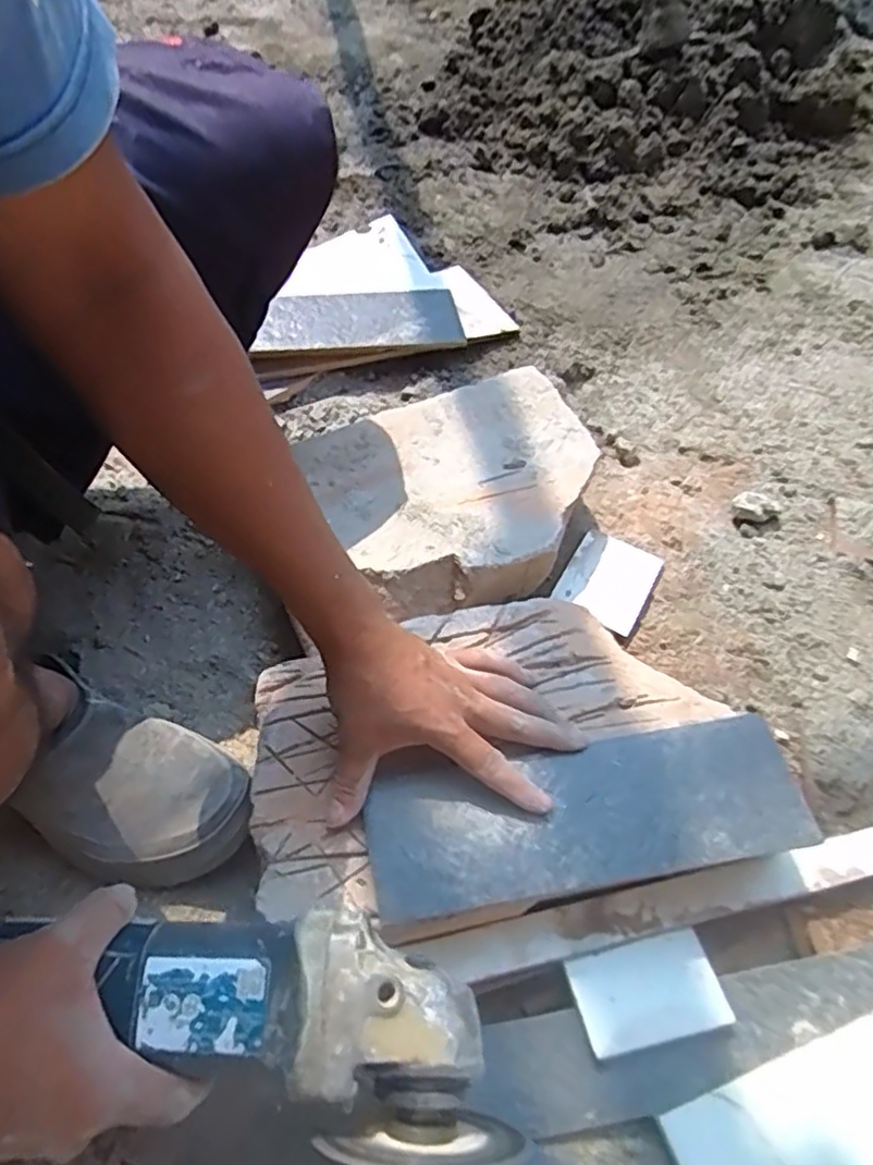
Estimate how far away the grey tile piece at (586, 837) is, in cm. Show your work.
Edge pixels: (369, 861), (788, 763)
Actual span ≈ 26.8 cm
Apparent span = √((788 - 369)² + (861 - 763)²) = 430 px
Focal length ≈ 710 px
Depth = focal length · actual span / apparent span = 710 · 26.8 / 430 = 44.3 cm
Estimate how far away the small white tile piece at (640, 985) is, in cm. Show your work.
Edge pixels: (580, 1015), (716, 974)
Actual span ≈ 8.9 cm
Apparent span = √((716 - 580)² + (1015 - 974)²) = 142 px
Depth = focal length · actual span / apparent span = 710 · 8.9 / 142 = 44.5 cm
